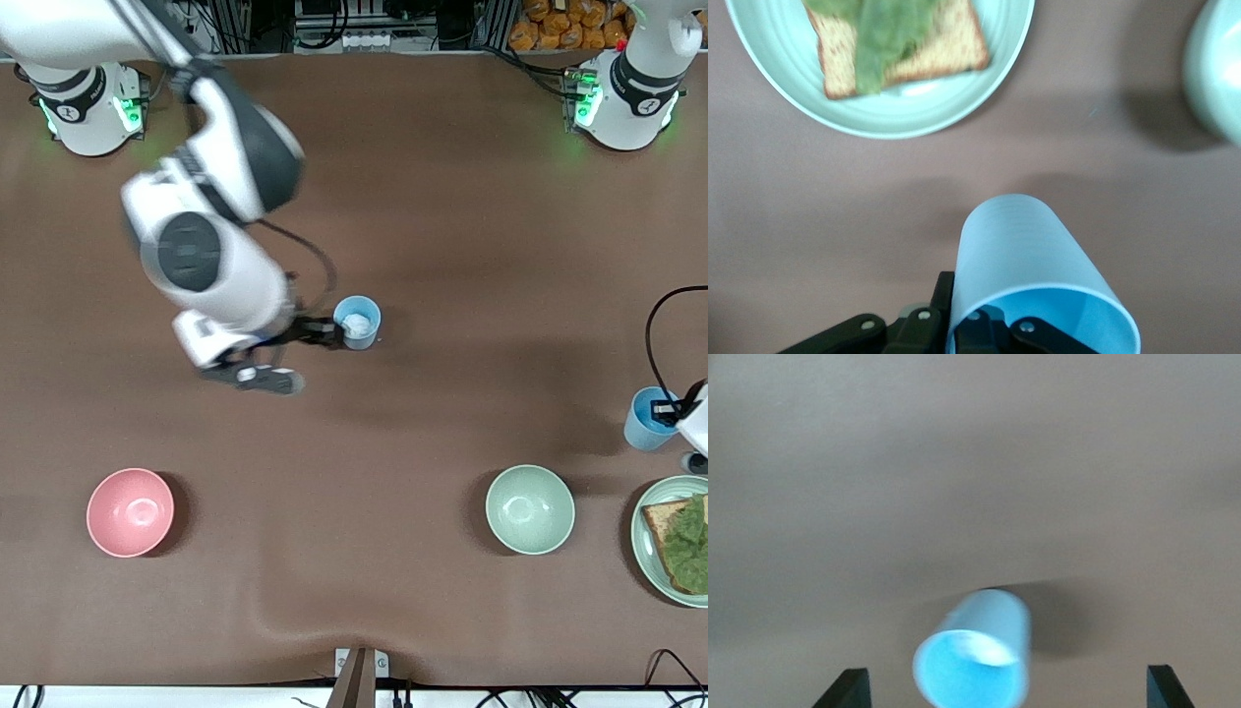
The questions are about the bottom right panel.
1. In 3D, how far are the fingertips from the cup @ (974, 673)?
roughly 200 mm
